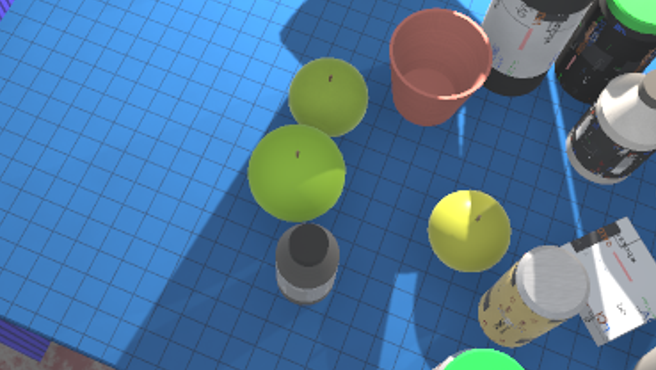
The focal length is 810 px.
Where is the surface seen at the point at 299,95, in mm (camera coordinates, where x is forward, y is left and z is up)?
(711, 25, 80)

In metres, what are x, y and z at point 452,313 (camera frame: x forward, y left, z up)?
(0.712, -0.107, -0.108)

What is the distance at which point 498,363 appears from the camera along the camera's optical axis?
56.8cm

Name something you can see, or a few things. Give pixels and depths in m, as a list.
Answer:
- jar (624,27): 0.661 m

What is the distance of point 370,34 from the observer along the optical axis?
2.623ft

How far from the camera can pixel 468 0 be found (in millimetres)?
818

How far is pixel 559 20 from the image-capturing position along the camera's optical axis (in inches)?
25.58

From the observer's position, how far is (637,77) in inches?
26.42

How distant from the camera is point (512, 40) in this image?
0.694 m

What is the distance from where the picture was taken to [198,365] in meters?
0.687

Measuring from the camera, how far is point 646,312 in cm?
69.1
